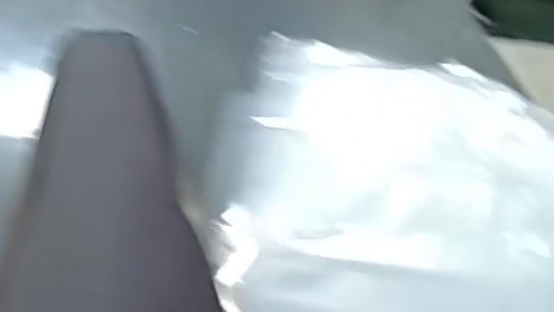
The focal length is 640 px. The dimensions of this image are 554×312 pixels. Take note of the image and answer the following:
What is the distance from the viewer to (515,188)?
82.8cm

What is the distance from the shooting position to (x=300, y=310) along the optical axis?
0.67 metres

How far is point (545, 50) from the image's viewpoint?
1639 mm

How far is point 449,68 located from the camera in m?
0.96

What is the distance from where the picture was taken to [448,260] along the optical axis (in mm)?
715

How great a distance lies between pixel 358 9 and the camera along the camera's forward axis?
4.345ft

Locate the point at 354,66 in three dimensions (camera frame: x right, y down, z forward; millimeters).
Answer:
(116, -136, 960)

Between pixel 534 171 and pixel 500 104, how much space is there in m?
0.13

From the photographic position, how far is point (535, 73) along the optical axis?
1.68 metres

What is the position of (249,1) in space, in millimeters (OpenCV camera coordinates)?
(-49, -270, 1092)

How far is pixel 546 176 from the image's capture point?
2.734 feet

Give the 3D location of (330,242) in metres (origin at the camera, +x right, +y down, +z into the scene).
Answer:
(0.060, 0.095, 0.733)

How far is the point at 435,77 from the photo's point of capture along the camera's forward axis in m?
0.93
